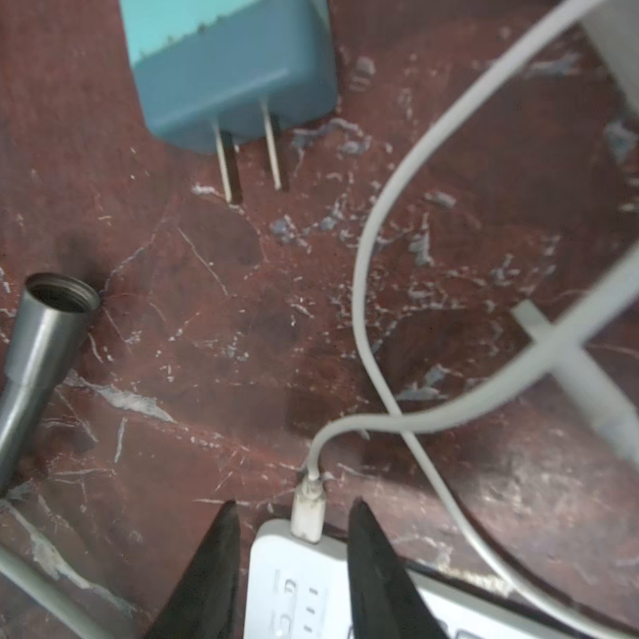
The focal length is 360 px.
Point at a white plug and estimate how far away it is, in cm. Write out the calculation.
Pixel: (306, 512)
Edges: (304, 540), (313, 479)
Size in pixels = √((313 - 304)² + (540 - 479)²) = 62 px
True size ≈ 1.9 cm
Depth = focal length × true size / size in pixels = 360 × 1.9 / 62 = 11.0 cm
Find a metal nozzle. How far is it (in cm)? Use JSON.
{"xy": [32, 376], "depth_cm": 12.2}
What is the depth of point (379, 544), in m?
0.08
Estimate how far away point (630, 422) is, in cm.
8.2
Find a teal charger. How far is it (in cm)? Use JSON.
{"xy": [232, 73], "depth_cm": 7.1}
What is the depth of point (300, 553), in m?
0.12
